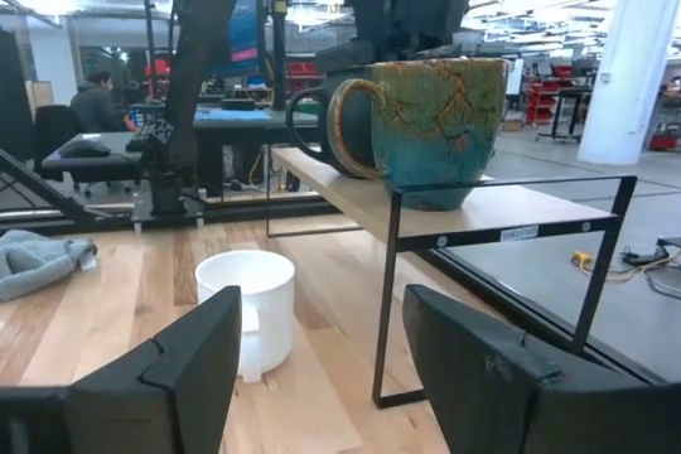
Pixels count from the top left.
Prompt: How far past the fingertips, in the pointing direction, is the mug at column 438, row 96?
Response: That'd be 207 mm.

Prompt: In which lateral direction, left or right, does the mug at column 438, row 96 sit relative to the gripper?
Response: That's right.

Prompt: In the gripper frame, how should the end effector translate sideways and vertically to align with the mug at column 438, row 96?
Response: Move 98 mm to the right and 42 mm up.

